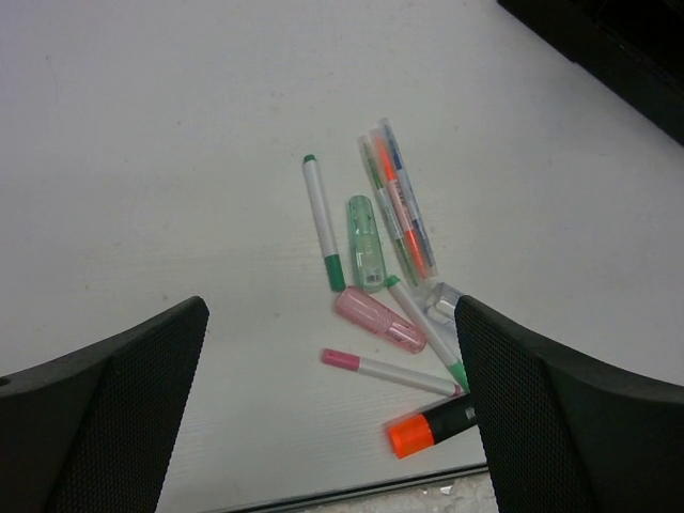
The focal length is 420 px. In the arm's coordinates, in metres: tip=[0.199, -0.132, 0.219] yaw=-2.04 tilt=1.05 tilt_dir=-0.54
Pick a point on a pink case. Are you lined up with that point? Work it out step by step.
Pink case: at (379, 319)
Going straight down, the gripper lands at: (304, 339)
Offset right in the picture ≈ 0.063 m
Offset up in the picture ≈ 0.017 m
Picture right, in the arm's axes = (cos(yaw), sin(yaw)) = (cos(-2.04), sin(-2.04)) = (-0.452, -0.892)
Picture up, in the arm's axes = (-sin(yaw), cos(yaw)) = (0.892, -0.452)
Move = offset right × picture right + offset up × picture up = 0.063 × (-0.452, -0.892) + 0.017 × (0.892, -0.452) = (-0.013, -0.064) m
Goal = tip + move = (0.199, -0.132) + (-0.013, -0.064) = (0.186, -0.196) m
Length of the move = √((-0.013)² + (-0.064)²) = 0.065 m
Lined up (within 0.02 m)? 0.065 ≥ 0.02, so no
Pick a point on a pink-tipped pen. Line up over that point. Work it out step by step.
Pink-tipped pen: at (390, 372)
Going straight down, the gripper lands at: (304, 339)
Offset right in the picture ≈ 0.073 m
Offset up in the picture ≈ -0.027 m
Picture right, in the arm's axes = (cos(yaw), sin(yaw)) = (cos(-2.04), sin(-2.04)) = (-0.452, -0.892)
Picture up, in the arm's axes = (-sin(yaw), cos(yaw)) = (0.892, -0.452)
Move = offset right × picture right + offset up × picture up = 0.073 × (-0.452, -0.892) + (-0.027) × (0.892, -0.452) = (-0.057, -0.053) m
Goal = tip + move = (0.199, -0.132) + (-0.057, -0.053) = (0.142, -0.185) m
Length of the move = √((-0.057)² + (-0.053)²) = 0.078 m
Lined up to begin with (within 0.02 m)? 0.078 ≥ 0.02, so no
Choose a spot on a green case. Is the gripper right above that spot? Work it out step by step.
Green case: at (366, 241)
Going straight down, the gripper lands at: (304, 339)
Offset right in the picture ≈ 0.051 m
Offset up in the picture ≈ 0.084 m
Picture right, in the arm's axes = (cos(yaw), sin(yaw)) = (cos(-2.04), sin(-2.04)) = (-0.452, -0.892)
Picture up, in the arm's axes = (-sin(yaw), cos(yaw)) = (0.892, -0.452)
Move = offset right × picture right + offset up × picture up = 0.051 × (-0.452, -0.892) + 0.084 × (0.892, -0.452) = (0.052, -0.083) m
Goal = tip + move = (0.199, -0.132) + (0.052, -0.083) = (0.251, -0.215) m
Length of the move = √(0.052² + (-0.083)²) = 0.098 m
Lined up (within 0.02 m)? 0.098 ≥ 0.02, so no
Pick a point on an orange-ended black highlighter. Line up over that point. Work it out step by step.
Orange-ended black highlighter: at (433, 428)
Going straight down, the gripper lands at: (304, 339)
Offset right in the picture ≈ 0.106 m
Offset up in the picture ≈ -0.071 m
Picture right, in the arm's axes = (cos(yaw), sin(yaw)) = (cos(-2.04), sin(-2.04)) = (-0.452, -0.892)
Picture up, in the arm's axes = (-sin(yaw), cos(yaw)) = (0.892, -0.452)
Move = offset right × picture right + offset up × picture up = 0.106 × (-0.452, -0.892) + (-0.071) × (0.892, -0.452) = (-0.111, -0.062) m
Goal = tip + move = (0.199, -0.132) + (-0.111, -0.062) = (0.088, -0.194) m
Length of the move = √((-0.111)² + (-0.062)²) = 0.127 m
Lined up to begin with (within 0.02 m)? 0.127 ≥ 0.02, so no
